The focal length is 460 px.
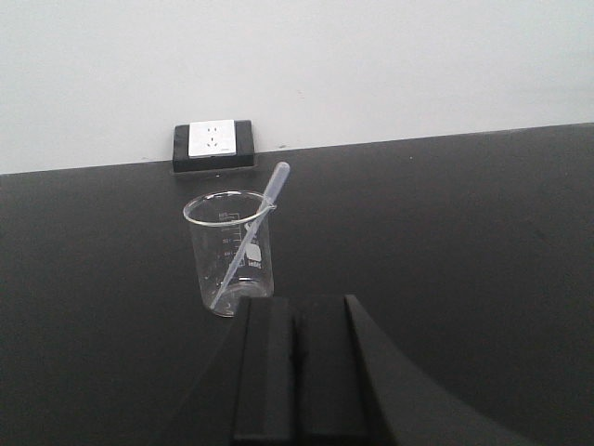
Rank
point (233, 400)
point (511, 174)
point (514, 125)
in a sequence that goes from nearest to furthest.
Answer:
point (233, 400) → point (511, 174) → point (514, 125)

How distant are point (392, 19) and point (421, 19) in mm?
55

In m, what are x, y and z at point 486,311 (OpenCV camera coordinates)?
(0.160, 0.087, 0.391)

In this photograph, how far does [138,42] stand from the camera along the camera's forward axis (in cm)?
81.5

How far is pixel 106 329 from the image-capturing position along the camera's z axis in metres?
0.41

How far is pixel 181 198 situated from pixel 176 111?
0.24 meters

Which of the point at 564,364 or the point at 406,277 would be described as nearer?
the point at 564,364

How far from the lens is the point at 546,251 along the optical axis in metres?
0.48

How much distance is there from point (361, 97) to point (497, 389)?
666mm

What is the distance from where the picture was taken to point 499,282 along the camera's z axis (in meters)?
0.43

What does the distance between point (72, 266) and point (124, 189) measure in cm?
26.1

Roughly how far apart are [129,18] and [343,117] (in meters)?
0.42

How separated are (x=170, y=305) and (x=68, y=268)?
0.16 metres

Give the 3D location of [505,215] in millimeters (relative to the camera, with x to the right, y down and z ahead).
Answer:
(254, 7, 565)

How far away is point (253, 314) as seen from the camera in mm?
104

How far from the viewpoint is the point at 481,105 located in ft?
2.99

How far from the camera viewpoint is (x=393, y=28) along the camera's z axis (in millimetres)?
843

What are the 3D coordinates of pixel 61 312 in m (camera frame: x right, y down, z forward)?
(-0.224, 0.098, 0.435)

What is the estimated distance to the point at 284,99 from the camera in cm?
87.5

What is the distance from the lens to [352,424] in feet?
0.25

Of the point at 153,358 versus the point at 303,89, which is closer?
the point at 153,358

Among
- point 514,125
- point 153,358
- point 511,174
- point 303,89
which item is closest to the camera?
point 153,358

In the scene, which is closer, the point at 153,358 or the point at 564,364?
the point at 564,364
